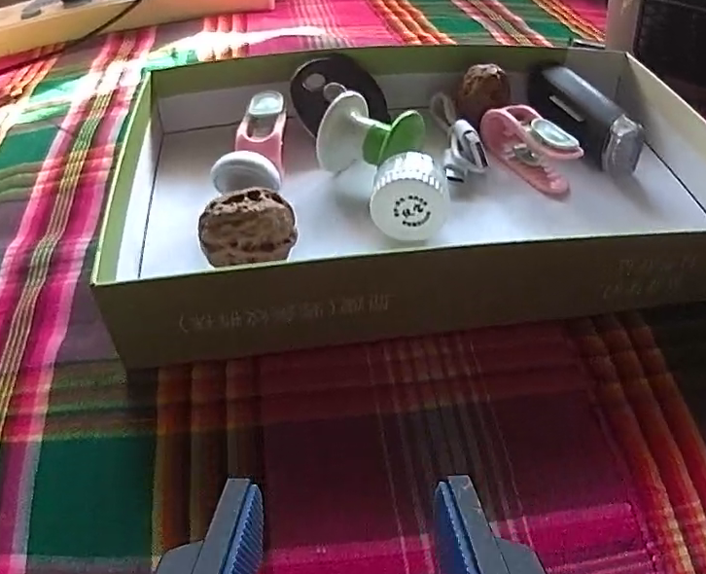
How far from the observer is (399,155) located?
0.667 feet

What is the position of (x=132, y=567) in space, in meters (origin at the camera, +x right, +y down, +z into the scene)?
(-0.054, 0.068, 0.128)

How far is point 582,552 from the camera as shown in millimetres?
131

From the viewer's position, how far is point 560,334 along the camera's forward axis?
182 mm

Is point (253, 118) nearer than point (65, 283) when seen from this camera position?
No

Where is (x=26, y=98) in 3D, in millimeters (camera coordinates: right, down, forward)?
(-201, -121, 321)

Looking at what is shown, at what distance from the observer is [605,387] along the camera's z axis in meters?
0.167

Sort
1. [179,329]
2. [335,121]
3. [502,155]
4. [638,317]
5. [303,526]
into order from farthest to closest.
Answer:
[502,155], [335,121], [638,317], [179,329], [303,526]

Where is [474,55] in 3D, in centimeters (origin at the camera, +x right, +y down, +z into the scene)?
(5.7, -11.0, 26.6)

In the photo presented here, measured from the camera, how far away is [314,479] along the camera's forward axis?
147 millimetres

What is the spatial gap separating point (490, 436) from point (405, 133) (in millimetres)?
114

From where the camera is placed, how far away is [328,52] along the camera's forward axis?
25.6 centimetres

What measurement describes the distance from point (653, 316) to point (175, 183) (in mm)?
189

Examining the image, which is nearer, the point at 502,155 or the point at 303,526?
the point at 303,526

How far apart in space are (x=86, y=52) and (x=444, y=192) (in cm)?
31.5

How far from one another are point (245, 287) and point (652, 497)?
4.84 inches

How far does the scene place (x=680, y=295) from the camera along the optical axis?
186mm

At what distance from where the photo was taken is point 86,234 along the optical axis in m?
0.219

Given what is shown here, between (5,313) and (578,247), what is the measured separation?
0.192m

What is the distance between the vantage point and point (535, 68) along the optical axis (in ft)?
0.887

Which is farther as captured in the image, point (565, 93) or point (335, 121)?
point (565, 93)

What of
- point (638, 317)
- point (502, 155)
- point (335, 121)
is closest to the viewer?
point (638, 317)

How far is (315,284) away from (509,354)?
2.51 inches
